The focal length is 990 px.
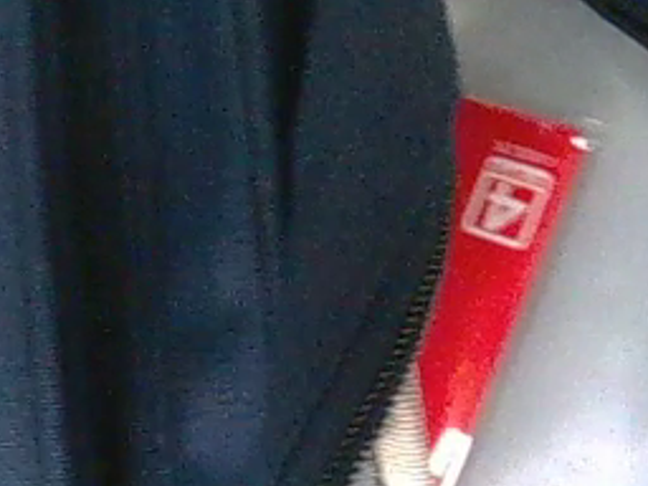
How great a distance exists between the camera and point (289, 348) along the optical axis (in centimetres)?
15.0

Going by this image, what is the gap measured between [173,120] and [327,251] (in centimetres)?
3.4

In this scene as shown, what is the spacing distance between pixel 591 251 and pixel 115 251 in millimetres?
195

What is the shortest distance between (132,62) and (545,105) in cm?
18.9

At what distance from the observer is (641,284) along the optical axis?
1.012ft

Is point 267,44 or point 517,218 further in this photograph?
point 517,218

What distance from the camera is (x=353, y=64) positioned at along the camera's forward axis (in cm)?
15.9

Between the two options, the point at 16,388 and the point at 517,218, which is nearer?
the point at 16,388

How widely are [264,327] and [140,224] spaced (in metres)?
0.027

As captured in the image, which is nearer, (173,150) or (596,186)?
(173,150)

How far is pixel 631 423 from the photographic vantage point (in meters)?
0.305

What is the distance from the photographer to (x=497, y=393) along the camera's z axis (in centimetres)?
31.8

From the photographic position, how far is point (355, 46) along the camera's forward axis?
0.524ft

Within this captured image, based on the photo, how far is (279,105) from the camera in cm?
15.9

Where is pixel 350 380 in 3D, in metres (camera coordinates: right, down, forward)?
(0.004, 0.021, 0.149)

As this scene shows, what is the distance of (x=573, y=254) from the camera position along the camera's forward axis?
31.6cm

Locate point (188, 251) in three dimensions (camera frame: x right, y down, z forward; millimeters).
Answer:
(-22, 1, 157)

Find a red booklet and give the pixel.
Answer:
(492, 261)
